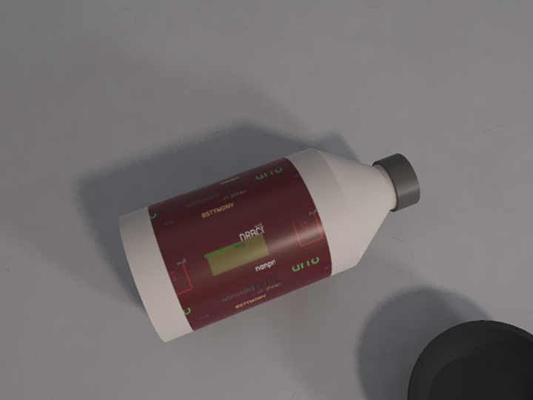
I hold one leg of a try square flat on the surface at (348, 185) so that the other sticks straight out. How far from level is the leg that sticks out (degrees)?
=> 55 deg
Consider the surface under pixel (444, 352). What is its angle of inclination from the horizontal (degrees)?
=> 48 deg
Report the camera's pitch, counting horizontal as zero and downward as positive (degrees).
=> 68 deg
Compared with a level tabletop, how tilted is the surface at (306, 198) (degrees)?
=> 3 deg
